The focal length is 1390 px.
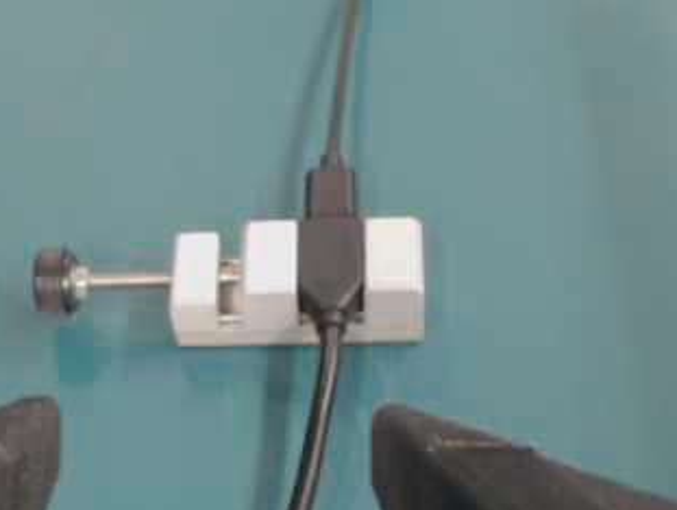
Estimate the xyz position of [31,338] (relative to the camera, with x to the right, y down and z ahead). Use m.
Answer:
(-0.077, 0.021, 0.342)

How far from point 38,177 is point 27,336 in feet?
0.176

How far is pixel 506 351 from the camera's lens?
0.336m

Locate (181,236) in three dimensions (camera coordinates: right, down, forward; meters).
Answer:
(-0.038, -0.005, 0.335)

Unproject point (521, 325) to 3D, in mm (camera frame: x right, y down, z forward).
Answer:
(44, 17, 341)

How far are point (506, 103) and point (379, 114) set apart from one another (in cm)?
3.4

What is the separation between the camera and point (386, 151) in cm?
37.9

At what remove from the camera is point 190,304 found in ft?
1.062

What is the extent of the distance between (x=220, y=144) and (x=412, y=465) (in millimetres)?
260

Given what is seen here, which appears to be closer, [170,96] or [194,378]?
[194,378]

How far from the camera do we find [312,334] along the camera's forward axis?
0.332 metres

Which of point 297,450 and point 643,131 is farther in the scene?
point 643,131

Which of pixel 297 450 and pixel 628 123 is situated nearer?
pixel 297 450

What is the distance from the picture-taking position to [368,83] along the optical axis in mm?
396

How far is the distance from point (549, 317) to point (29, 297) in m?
0.130

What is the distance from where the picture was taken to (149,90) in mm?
397

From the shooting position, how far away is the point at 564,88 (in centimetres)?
39.3

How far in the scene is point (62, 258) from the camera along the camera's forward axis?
33.3 cm

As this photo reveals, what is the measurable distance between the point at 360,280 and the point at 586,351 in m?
0.059

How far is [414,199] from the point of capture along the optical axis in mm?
367

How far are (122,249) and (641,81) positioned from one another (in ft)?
0.490
